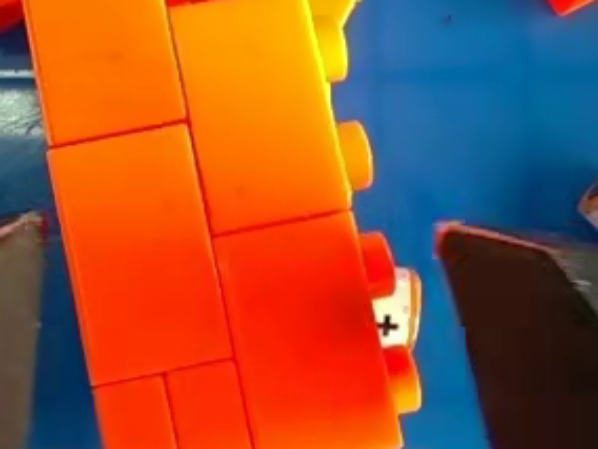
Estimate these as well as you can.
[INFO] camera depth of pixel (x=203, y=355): 4 inches
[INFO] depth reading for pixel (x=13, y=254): 4 inches
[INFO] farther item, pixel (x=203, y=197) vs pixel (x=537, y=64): pixel (x=537, y=64)
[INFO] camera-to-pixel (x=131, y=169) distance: 4 inches
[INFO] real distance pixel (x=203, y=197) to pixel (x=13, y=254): 1 inch
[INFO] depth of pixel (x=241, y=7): 4 inches
